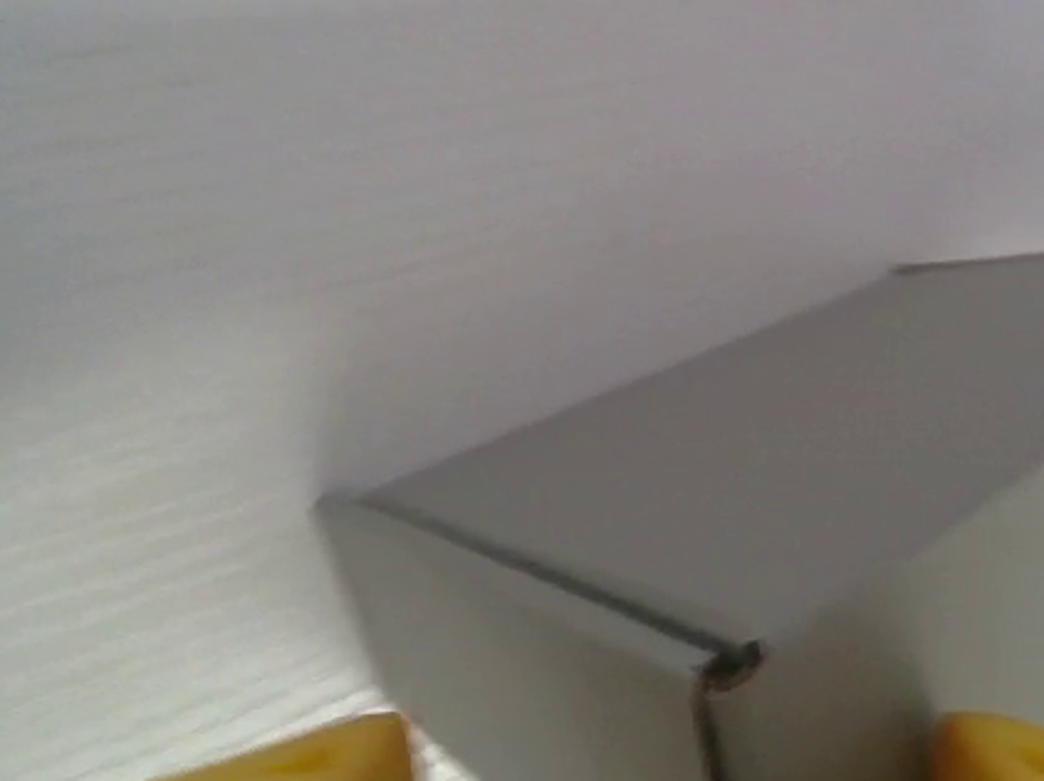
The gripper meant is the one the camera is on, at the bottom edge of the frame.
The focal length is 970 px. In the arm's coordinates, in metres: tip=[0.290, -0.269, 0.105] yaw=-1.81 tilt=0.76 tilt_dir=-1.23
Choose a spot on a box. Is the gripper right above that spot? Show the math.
Box: pixel (684, 611)
Spot straight below the gripper: (660, 767)
Error right in the picture: about -0.002 m
Error up in the picture: about 0.017 m
Picture right, in the arm's axes = (cos(yaw), sin(yaw)) = (cos(-1.81), sin(-1.81)) = (-0.237, -0.972)
Picture up, in the arm's axes = (-sin(yaw), cos(yaw)) = (0.972, -0.237)
Move = error right * picture right + error up * picture up = -0.002 * (-0.237, -0.972) + 0.017 * (0.972, -0.237) = (0.017, -0.002) m
Target = tip + move = (0.290, -0.269) + (0.017, -0.002) = (0.307, -0.271) m
Distance to move = sqrt(0.017^2 + (-0.002)^2) = 0.017 m
Lined up (within 0.02 m)? 0.017 < 0.02, so yes
